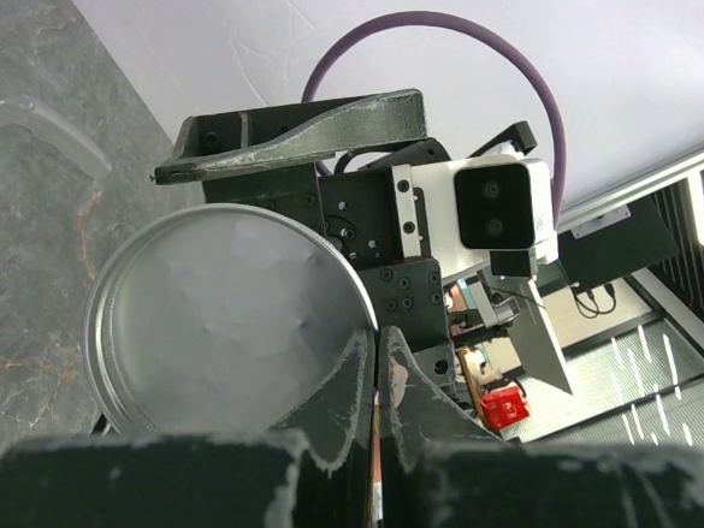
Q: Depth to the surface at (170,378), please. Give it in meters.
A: About 0.162 meters
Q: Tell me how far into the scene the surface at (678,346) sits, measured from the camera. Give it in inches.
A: About 168.5 inches
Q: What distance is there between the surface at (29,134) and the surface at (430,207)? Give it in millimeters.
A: About 409 millimeters
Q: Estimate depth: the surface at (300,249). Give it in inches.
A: About 6.0 inches
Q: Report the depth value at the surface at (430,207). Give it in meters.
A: About 0.257 meters
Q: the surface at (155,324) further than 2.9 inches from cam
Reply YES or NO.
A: YES
